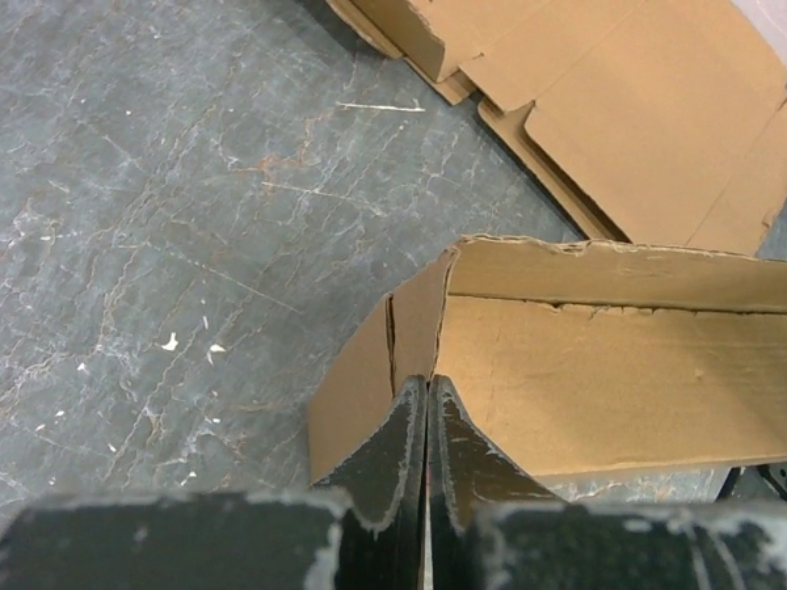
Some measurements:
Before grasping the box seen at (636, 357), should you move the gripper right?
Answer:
Yes.
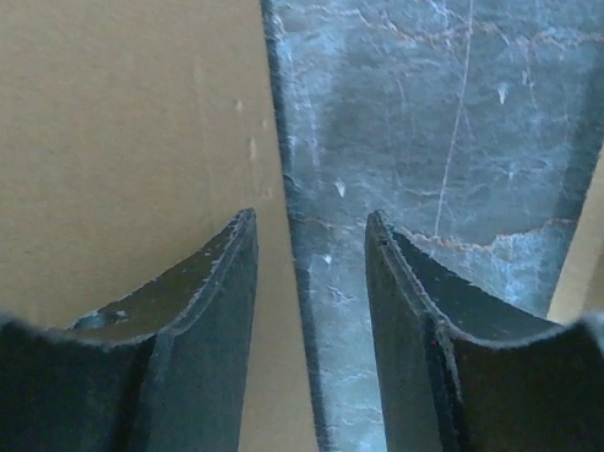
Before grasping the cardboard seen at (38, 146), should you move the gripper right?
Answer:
No.
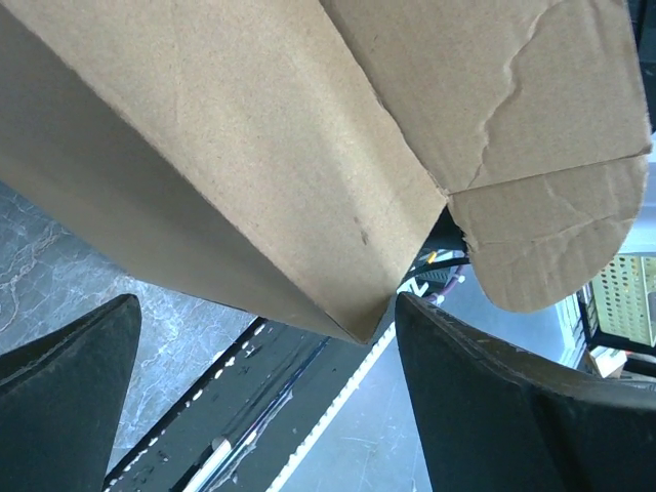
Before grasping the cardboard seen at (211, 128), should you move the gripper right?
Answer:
No.
